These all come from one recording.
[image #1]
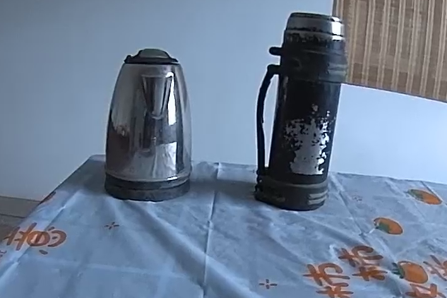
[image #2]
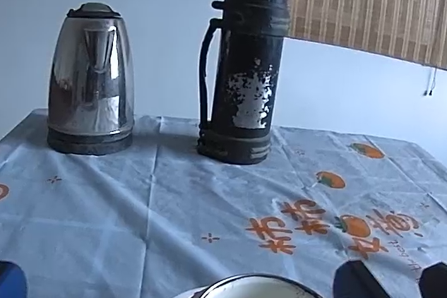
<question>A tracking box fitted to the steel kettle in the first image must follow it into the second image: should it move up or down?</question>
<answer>up</answer>
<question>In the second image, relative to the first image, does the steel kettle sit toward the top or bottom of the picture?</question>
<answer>top</answer>
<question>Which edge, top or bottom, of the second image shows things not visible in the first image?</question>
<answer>bottom</answer>
